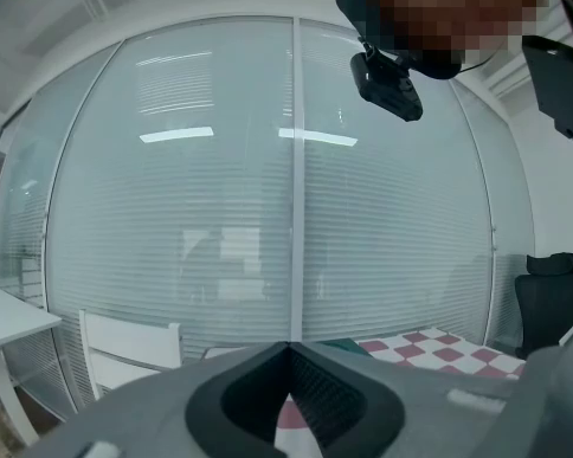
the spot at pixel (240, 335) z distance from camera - 46 cm
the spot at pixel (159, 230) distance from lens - 47 cm
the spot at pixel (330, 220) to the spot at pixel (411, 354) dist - 48 cm
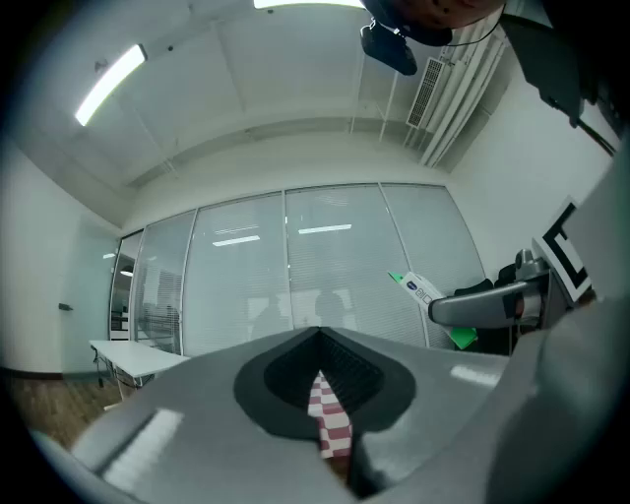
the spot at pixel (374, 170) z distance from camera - 156 cm
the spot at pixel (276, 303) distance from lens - 109 cm
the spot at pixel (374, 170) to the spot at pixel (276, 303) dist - 175 cm
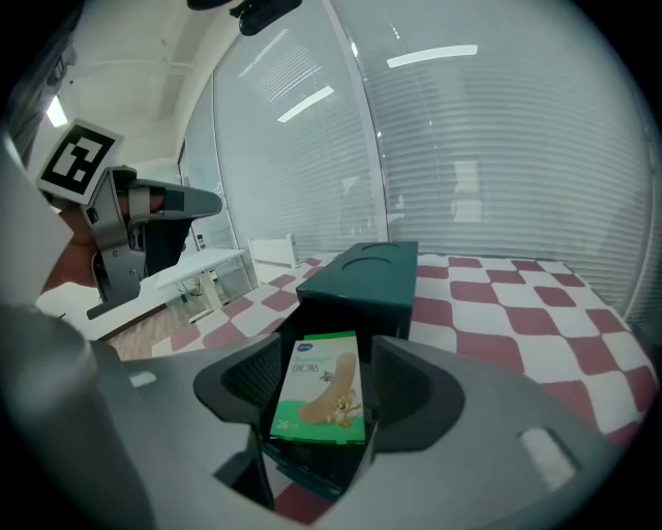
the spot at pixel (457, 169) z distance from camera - 31 cm
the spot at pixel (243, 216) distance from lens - 90 cm
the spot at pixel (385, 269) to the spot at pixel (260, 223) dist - 80 cm
